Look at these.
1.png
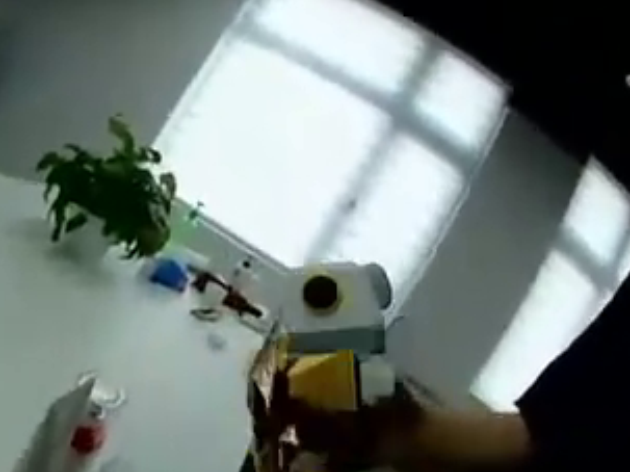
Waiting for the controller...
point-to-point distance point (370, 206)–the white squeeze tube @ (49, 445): 2458 mm.
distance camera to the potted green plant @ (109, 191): 962 mm.
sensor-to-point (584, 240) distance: 2592 mm.
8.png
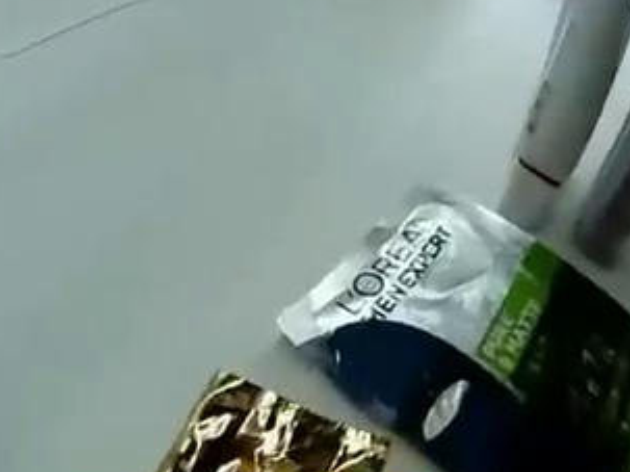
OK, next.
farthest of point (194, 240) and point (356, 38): Point (356, 38).
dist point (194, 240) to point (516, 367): 140 mm.
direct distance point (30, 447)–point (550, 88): 245 mm.
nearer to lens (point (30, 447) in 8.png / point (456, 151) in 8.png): Point (30, 447) in 8.png.
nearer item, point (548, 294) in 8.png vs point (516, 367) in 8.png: Point (516, 367) in 8.png.
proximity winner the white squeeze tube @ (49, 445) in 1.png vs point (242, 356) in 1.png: The white squeeze tube @ (49, 445) in 1.png.
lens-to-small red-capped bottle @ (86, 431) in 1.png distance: 265 mm.
